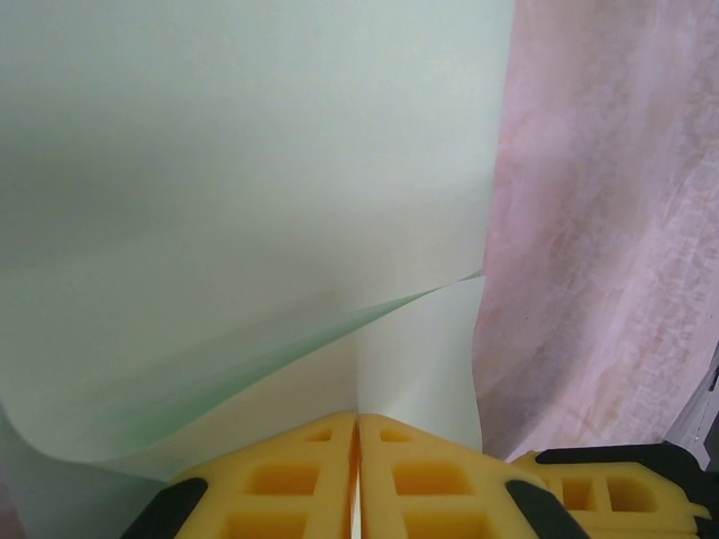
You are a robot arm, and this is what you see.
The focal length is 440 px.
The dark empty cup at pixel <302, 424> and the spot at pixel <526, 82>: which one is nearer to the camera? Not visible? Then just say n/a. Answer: n/a
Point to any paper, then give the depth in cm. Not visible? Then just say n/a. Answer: <247, 167>, 6 cm
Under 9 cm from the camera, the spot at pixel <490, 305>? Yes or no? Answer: No.
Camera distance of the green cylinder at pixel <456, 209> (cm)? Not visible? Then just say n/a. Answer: n/a
